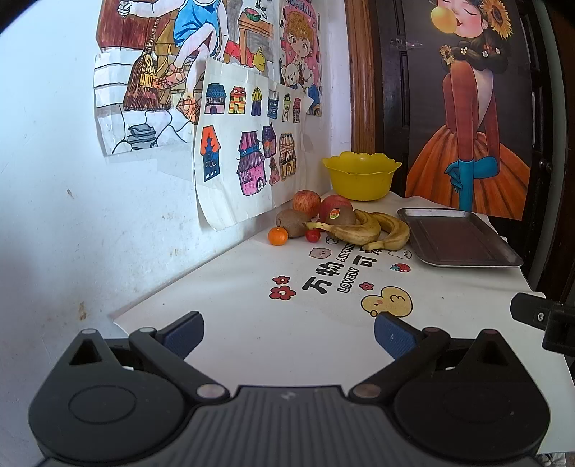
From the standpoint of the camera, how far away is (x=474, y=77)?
27.31 inches

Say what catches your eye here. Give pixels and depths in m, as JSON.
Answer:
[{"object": "metal tray", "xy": [456, 237], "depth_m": 0.458}, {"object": "yellow bowl", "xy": [361, 176], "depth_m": 0.628}, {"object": "printed table cover", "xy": [334, 277], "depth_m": 0.349}, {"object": "cherry tomato", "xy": [313, 235], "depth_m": 0.448}]

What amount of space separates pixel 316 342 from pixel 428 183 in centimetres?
94.9

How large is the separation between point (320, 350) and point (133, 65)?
1.177 feet

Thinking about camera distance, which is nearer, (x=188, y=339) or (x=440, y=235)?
(x=188, y=339)

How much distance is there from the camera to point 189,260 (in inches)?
14.12

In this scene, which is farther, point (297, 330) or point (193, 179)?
point (193, 179)

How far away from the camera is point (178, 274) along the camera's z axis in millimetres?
342

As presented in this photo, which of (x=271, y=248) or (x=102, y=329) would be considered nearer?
(x=102, y=329)

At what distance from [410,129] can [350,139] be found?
306 mm

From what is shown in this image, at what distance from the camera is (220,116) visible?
1.155 feet

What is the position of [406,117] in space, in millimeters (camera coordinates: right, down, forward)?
(451, -509, 862)

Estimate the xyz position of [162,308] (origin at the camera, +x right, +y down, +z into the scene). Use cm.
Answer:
(-14.4, 6.7, 27.3)

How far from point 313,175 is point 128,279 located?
573 millimetres

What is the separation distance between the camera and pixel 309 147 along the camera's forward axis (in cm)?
66.2

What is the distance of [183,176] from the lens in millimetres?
322

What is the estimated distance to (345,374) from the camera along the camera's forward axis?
0.669 ft

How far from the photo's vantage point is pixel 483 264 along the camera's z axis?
1.127ft
